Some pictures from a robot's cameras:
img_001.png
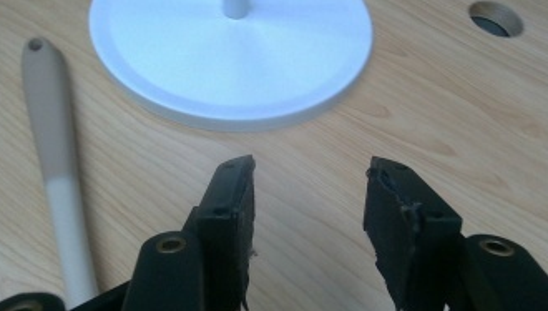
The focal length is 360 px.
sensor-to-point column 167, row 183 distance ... 21 centimetres.
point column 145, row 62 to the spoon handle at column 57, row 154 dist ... 8 centimetres.
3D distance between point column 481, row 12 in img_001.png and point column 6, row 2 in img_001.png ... 41 centimetres.
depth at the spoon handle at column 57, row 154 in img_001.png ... 20 centimetres.
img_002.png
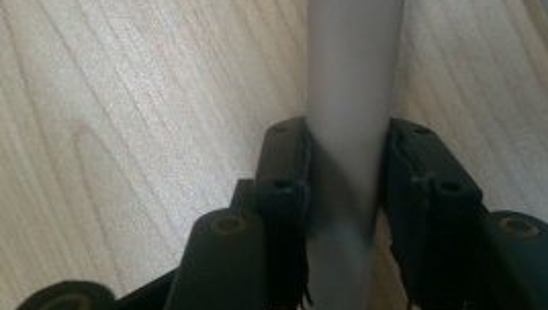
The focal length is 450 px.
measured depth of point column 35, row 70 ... 11 centimetres.
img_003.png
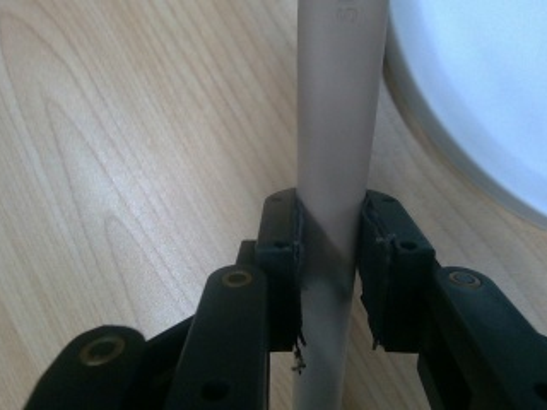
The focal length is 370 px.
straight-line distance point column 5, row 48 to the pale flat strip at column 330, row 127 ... 14 centimetres.
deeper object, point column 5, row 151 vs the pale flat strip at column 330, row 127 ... Point column 5, row 151.
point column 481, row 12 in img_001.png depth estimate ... 35 centimetres.
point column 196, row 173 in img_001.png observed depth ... 21 centimetres.
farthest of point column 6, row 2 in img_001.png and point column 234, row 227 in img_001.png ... Point column 6, row 2 in img_001.png.
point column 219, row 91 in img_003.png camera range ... 14 centimetres.
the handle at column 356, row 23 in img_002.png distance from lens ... 8 centimetres.
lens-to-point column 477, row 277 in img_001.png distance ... 6 centimetres.
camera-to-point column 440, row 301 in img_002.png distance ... 8 centimetres.
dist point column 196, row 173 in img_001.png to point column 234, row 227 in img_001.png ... 15 centimetres.
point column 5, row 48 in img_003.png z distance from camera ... 15 centimetres.
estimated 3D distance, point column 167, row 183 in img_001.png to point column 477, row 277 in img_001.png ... 18 centimetres.
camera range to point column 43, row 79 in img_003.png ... 14 centimetres.
